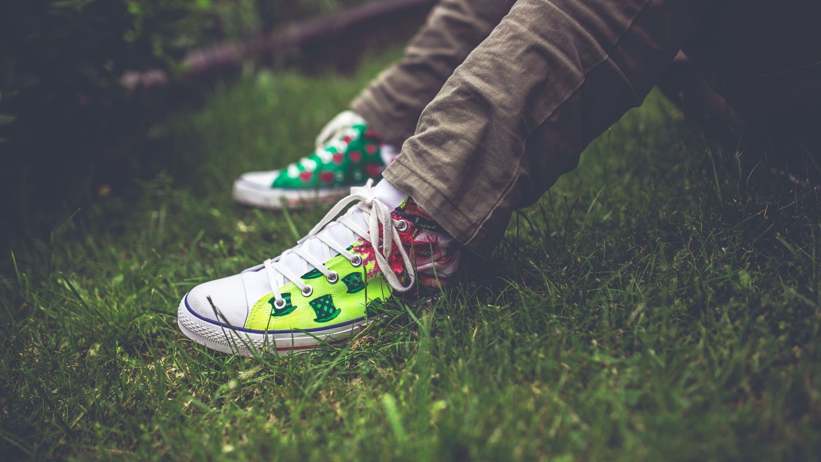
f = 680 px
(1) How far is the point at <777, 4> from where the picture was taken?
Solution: 57 cm
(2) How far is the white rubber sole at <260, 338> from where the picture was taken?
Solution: 63 cm
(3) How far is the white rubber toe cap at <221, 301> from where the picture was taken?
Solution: 63 cm
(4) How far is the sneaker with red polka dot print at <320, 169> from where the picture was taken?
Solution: 89 cm
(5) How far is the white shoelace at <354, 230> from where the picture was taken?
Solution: 63 cm
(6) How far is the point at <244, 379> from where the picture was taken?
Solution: 60 cm
